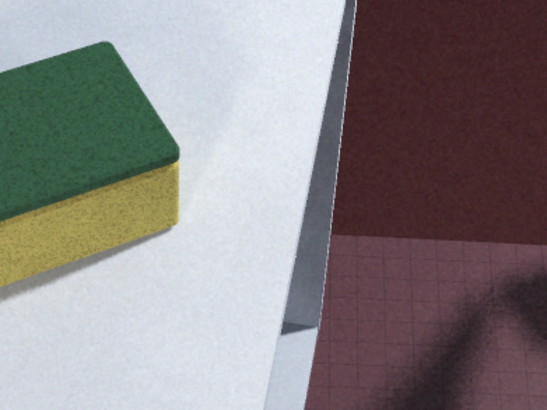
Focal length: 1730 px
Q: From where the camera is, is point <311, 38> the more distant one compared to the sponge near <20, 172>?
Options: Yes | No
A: Yes
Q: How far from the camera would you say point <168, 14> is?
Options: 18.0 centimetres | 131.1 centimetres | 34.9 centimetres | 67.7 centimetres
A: 67.7 centimetres
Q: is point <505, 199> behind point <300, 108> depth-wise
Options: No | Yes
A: Yes
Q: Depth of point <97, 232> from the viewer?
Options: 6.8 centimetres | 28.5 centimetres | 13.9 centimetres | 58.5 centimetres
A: 58.5 centimetres
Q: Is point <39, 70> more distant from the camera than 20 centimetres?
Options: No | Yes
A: Yes
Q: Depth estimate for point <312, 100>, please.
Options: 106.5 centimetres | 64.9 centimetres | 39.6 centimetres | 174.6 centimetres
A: 64.9 centimetres
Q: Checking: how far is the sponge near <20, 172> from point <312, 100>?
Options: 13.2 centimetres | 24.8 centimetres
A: 13.2 centimetres
